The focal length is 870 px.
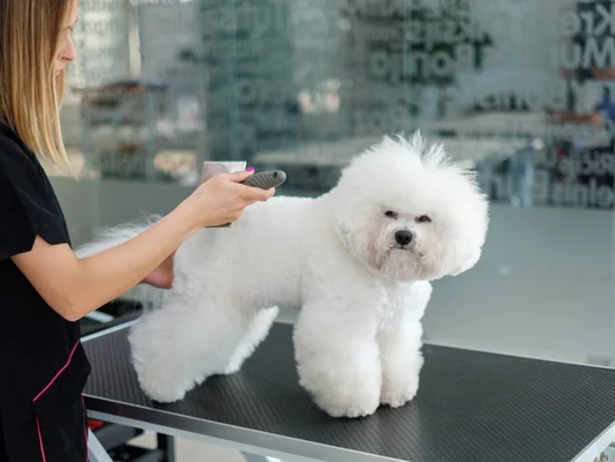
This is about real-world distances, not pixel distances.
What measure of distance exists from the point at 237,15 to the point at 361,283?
3412mm

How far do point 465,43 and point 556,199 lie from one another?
0.82 metres

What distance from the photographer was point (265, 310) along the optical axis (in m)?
1.81

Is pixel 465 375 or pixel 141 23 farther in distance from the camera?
pixel 141 23

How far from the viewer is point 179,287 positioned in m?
1.70

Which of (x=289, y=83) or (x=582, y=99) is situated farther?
(x=289, y=83)

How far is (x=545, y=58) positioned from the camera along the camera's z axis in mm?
3809

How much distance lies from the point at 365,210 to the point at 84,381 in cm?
54

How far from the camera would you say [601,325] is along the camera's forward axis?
3772 mm

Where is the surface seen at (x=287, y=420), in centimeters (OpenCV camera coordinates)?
(-4, 35, 159)

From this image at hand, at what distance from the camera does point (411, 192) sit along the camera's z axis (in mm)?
1478

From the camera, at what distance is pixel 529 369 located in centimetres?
186

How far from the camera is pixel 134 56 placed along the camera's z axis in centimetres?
515

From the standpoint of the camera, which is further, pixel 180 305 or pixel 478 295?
pixel 478 295

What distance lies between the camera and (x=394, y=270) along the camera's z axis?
4.94ft

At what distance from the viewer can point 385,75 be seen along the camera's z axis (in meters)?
4.24

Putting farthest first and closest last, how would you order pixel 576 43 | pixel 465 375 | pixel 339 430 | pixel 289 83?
pixel 289 83 → pixel 576 43 → pixel 465 375 → pixel 339 430

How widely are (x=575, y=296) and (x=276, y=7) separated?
6.87ft

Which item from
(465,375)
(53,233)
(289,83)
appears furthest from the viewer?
(289,83)

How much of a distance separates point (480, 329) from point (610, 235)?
0.75 m

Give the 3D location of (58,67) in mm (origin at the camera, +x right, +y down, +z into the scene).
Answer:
(-349, -229, 1213)

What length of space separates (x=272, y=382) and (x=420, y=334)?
0.33 m

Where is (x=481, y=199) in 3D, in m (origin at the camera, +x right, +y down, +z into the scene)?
(0.31, -0.06, 1.55)
